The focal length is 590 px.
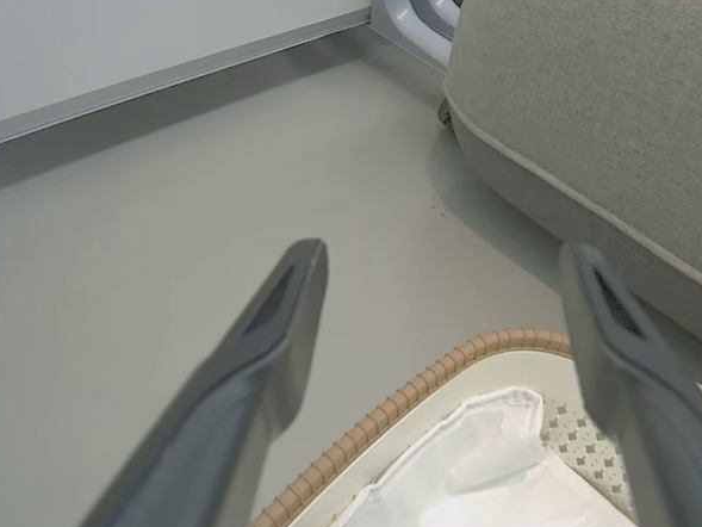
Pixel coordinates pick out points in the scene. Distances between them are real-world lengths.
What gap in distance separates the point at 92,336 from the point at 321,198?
21.4 centimetres

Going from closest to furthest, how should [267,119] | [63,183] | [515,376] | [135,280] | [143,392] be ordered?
[515,376] < [143,392] < [135,280] < [63,183] < [267,119]

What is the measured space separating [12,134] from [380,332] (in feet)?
1.075

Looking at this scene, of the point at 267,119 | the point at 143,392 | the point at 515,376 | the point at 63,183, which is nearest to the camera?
the point at 515,376

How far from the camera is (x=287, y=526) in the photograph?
0.763 feet

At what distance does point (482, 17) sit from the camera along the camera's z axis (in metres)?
0.411

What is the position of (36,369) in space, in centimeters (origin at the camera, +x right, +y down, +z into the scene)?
(-20.3, 6.8, 40.6)

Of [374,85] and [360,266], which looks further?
[374,85]

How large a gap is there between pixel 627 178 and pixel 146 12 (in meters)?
0.399

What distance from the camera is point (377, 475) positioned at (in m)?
0.277

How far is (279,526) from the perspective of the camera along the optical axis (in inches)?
9.05

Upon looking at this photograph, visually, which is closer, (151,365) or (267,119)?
(151,365)

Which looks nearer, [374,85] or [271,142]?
[271,142]

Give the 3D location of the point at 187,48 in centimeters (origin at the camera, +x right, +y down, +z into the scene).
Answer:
(-14.6, -19.4, 53.2)

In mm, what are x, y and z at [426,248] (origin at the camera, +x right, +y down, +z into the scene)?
(66, -13, 504)

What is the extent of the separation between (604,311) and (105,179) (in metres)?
0.508

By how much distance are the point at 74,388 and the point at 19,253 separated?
0.430 feet

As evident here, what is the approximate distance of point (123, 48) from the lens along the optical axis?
0.491 meters

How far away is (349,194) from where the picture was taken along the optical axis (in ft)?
1.774

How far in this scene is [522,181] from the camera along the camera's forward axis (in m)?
0.448

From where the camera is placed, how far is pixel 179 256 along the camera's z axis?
1.566 ft

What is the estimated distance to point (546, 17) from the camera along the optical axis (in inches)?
14.26

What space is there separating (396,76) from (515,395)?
474mm
